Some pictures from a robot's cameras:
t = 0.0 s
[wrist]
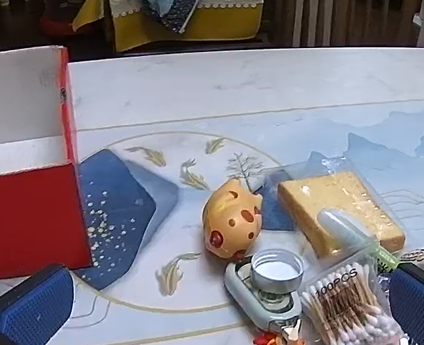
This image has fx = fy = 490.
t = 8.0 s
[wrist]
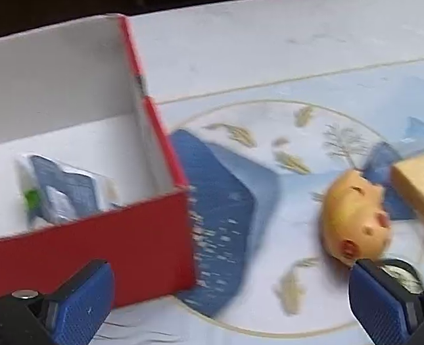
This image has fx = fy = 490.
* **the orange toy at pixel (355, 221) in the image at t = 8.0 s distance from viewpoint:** 31.7 cm
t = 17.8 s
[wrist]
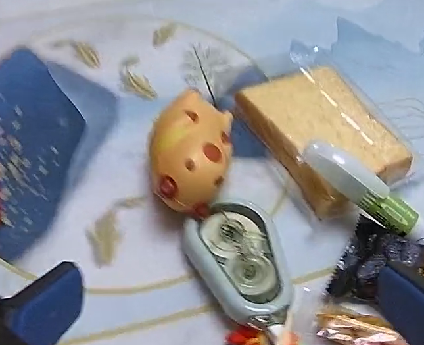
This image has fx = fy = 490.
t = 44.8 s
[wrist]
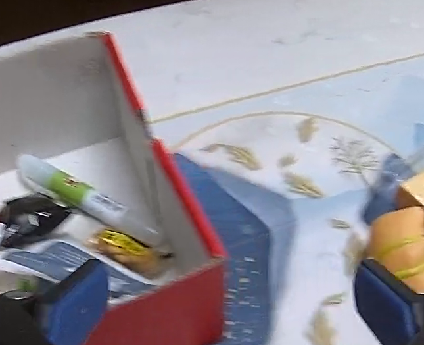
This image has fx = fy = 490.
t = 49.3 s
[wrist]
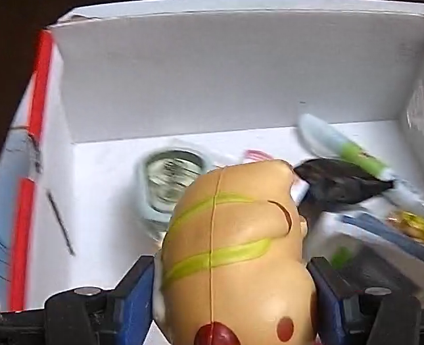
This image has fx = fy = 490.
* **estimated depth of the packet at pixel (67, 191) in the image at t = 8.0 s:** 34.6 cm
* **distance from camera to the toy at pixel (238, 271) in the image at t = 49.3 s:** 11.8 cm
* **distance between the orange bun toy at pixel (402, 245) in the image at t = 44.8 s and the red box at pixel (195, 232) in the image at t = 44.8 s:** 14.2 cm
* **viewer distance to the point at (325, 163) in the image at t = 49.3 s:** 31.9 cm
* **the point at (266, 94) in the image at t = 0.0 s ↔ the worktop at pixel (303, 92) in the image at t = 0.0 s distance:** 5.2 cm
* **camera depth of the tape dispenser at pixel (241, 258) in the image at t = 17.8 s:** 25.5 cm
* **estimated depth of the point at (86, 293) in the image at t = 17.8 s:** 25.6 cm
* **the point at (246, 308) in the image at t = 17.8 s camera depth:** 23.1 cm
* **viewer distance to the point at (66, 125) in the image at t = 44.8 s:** 38.7 cm
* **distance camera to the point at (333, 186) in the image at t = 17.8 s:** 28.3 cm
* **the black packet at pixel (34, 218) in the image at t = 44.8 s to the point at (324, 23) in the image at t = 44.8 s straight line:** 39.7 cm
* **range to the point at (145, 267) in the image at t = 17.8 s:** 26.9 cm
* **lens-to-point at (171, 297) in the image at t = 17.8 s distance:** 26.0 cm
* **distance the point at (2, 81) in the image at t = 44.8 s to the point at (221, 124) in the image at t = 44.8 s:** 19.2 cm
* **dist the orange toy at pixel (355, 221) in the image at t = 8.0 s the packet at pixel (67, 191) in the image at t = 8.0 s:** 20.2 cm
